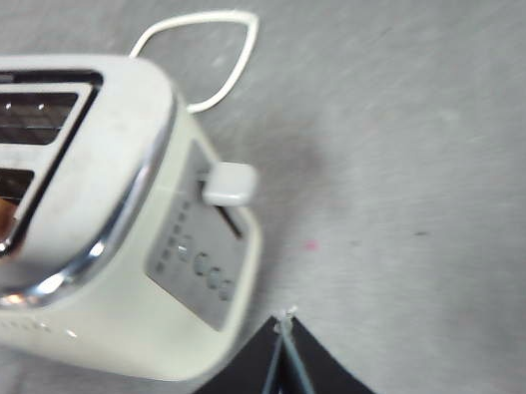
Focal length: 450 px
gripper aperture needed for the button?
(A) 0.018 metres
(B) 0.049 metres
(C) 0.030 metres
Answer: C
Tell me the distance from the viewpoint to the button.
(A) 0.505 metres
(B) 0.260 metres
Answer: B
